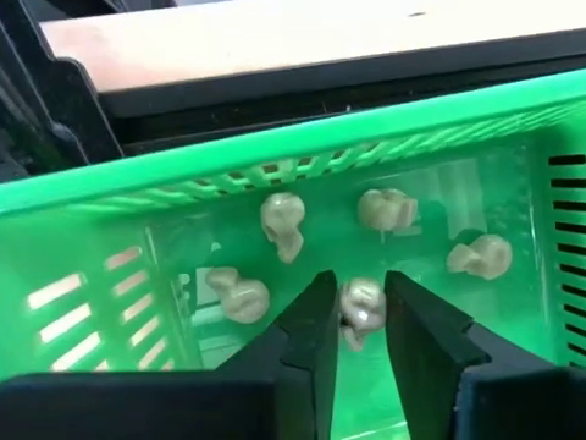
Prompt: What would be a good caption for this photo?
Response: A gripper holding a small pale trinket in a green basket.

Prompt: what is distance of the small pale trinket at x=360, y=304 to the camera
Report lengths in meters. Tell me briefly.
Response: It's about 0.102 m away.

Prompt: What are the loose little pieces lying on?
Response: They are lying on the shiny bottom of a green plastic basket with slotted sides.

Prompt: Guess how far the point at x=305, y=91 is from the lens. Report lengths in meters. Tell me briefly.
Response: About 0.102 m from the camera.

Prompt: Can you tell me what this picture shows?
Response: A black two-fingered gripper holds a small, pale, glossy trinket over a green plastic basket in which four similar pieces lie.

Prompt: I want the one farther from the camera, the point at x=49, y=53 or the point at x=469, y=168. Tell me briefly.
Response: The point at x=469, y=168 is deeper.

